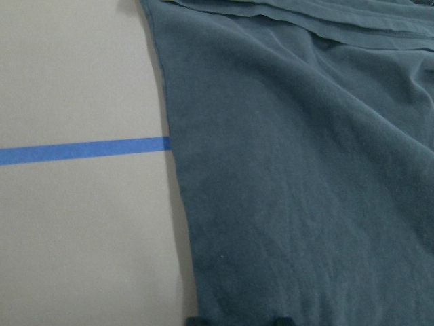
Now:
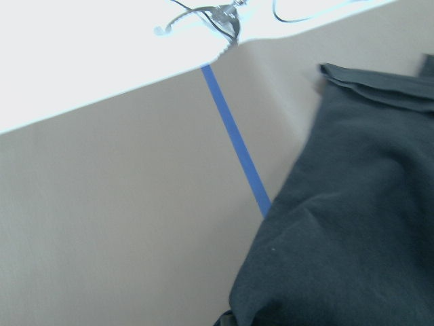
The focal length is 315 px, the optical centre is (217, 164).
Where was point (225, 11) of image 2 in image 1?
out of view
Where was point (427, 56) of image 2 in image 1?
out of view
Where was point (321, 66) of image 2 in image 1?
out of view
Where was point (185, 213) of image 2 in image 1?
out of view
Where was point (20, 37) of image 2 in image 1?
out of view
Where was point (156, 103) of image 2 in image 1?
out of view
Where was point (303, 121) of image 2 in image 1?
out of view
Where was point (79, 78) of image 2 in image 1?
out of view
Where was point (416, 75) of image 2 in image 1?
out of view
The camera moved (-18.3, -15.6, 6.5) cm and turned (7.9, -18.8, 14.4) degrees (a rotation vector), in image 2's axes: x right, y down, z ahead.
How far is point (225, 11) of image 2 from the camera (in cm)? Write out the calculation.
Same point in image 1: out of view, so can't triangulate
Depth: about 52.3 cm
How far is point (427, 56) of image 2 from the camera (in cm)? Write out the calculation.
Same point in image 1: out of view, so can't triangulate
Depth: about 29.8 cm
